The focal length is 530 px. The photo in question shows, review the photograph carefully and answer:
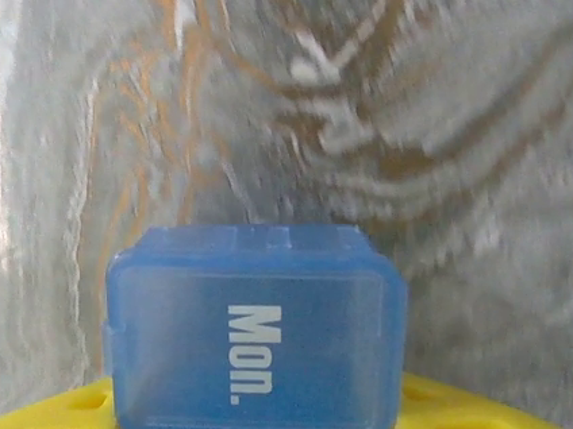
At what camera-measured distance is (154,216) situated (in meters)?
0.094

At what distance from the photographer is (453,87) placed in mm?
87

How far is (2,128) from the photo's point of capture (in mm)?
88

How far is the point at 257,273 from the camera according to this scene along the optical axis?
6.5 centimetres

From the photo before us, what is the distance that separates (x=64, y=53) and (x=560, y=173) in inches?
3.36

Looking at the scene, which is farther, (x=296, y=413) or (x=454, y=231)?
(x=454, y=231)

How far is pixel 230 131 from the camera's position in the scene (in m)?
0.089

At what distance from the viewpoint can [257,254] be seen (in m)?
0.067

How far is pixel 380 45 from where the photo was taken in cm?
8.5

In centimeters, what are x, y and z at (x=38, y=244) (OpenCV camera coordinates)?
(-4.6, 0.6, 9.5)

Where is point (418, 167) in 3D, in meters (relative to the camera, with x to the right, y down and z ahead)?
(0.022, -0.008, 0.091)

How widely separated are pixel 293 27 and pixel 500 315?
2.49 inches

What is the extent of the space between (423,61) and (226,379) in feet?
0.188

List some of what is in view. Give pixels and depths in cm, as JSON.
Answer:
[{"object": "pill box", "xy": [254, 333], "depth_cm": 6.7}]

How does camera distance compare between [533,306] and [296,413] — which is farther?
[533,306]

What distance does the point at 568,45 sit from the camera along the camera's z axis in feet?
0.279

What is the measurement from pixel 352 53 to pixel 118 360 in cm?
5.8
